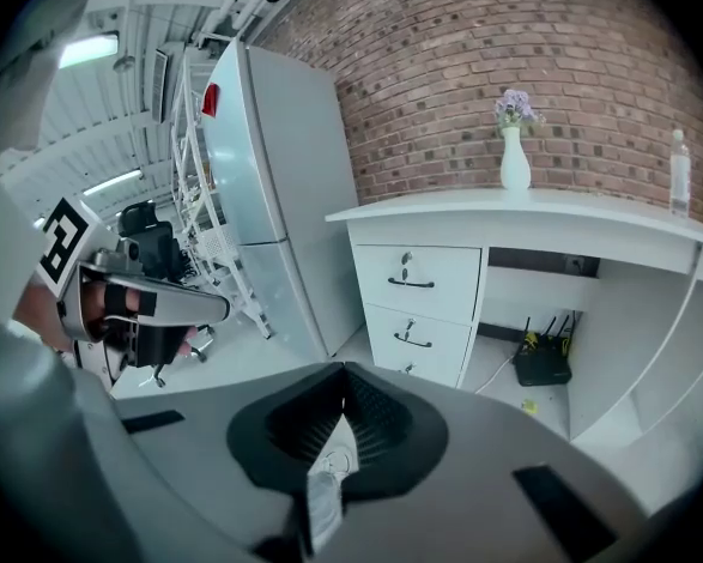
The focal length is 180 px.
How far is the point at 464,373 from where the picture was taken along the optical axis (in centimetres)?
45.3

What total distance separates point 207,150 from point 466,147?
4.113 feet

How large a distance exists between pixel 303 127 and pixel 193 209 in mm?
1251

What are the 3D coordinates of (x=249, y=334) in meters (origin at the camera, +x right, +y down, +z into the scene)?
(-0.808, 0.431, 1.301)

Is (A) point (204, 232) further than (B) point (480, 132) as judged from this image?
Yes

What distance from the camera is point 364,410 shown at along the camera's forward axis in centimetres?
8.1

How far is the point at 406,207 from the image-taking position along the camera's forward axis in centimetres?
29.6

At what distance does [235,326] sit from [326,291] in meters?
1.146

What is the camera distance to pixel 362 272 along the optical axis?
0.512 meters

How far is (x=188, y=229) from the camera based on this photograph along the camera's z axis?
2.046 m

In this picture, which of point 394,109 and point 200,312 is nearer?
point 200,312

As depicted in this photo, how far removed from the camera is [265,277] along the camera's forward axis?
2.688 feet

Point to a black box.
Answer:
(540, 362)

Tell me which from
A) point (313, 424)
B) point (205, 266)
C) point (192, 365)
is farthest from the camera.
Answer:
point (205, 266)

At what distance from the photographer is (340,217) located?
395mm

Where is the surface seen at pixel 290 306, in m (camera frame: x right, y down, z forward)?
(-0.276, 0.112, 0.792)

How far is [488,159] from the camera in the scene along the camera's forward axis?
554 millimetres

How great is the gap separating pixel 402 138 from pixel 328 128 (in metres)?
0.360
